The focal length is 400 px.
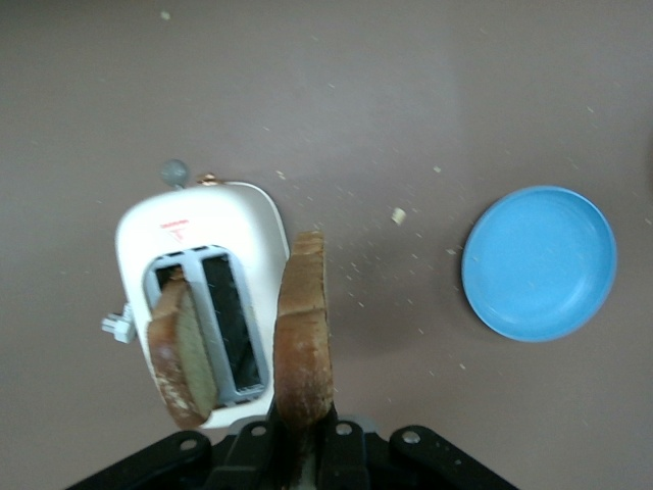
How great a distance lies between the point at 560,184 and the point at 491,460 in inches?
15.59

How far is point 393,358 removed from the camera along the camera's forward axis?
53.2cm

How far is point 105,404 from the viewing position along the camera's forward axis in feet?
1.72

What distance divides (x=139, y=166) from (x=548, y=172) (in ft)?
1.68

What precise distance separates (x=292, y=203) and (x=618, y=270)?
1.454 feet

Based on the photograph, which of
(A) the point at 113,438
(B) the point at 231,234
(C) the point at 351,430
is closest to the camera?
(C) the point at 351,430

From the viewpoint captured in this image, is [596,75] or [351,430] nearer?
[351,430]

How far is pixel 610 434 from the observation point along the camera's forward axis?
22.11 inches

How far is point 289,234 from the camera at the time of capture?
1.637 feet

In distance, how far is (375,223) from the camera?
0.50 metres

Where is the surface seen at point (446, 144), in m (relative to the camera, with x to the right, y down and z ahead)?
(0.145, -0.130, 0.490)

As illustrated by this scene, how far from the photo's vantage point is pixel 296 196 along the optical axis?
1.615 ft

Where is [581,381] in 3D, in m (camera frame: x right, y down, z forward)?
(0.351, 0.184, 0.547)

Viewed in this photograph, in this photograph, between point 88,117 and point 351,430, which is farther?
point 88,117

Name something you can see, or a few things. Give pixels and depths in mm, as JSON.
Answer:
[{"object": "toaster", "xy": [193, 224], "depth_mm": 332}]

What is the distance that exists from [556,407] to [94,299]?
643 millimetres

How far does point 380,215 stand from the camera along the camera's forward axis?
50.0 centimetres

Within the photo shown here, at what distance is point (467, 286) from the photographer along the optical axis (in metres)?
0.50
